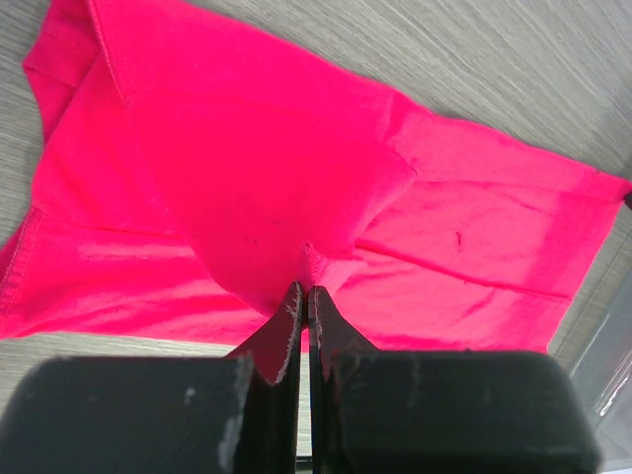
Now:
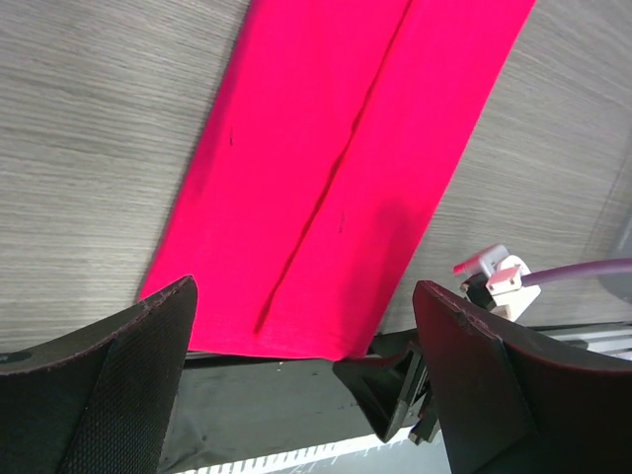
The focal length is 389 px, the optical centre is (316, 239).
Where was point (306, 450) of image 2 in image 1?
out of view
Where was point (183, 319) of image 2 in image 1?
on the gripper
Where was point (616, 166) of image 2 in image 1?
[563, 332]
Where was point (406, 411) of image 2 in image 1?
out of view
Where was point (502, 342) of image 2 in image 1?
on the gripper
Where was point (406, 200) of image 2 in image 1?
hidden
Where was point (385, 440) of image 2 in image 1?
out of view
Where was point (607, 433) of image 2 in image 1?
on the gripper
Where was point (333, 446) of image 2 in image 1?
out of view
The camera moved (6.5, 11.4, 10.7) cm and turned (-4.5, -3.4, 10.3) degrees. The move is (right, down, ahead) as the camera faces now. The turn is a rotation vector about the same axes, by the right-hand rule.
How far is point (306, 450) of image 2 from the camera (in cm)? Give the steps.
Same point in image 1: out of view, so can't triangulate
Depth ≈ 38.3 cm
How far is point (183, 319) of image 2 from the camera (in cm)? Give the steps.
Same point in image 1: it moves with the camera, so can't triangulate
Depth ≈ 13.2 cm
